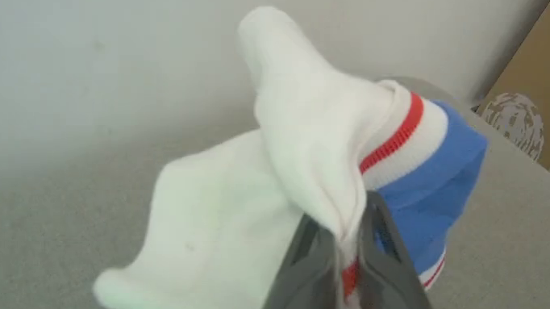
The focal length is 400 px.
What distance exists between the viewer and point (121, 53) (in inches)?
16.35

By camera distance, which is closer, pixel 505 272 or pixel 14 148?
pixel 505 272

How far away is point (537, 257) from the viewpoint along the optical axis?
0.361 m

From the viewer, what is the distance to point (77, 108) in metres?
0.439

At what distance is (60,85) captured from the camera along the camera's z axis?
0.412 m

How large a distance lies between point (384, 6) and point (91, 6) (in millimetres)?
343

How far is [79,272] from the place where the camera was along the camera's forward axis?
28.7cm

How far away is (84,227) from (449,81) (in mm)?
699

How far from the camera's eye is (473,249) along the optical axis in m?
0.349

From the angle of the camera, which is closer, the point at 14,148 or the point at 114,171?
the point at 114,171

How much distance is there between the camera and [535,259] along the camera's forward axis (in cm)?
36.0

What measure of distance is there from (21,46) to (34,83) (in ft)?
0.132

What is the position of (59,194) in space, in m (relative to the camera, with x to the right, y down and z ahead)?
(-0.160, 0.030, 0.339)

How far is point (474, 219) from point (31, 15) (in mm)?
432

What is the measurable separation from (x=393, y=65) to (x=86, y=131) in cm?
43.8

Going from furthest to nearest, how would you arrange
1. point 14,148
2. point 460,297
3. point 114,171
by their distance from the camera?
point 14,148, point 114,171, point 460,297

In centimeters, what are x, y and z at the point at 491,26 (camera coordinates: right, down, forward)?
(40.8, -24.6, 69.5)

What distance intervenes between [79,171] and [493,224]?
384mm

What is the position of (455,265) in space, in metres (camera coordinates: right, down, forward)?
(0.157, 0.099, 0.331)

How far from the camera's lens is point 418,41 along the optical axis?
61.4 centimetres

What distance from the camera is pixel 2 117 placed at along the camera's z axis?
412mm

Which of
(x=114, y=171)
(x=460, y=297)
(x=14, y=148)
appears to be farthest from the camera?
(x=14, y=148)
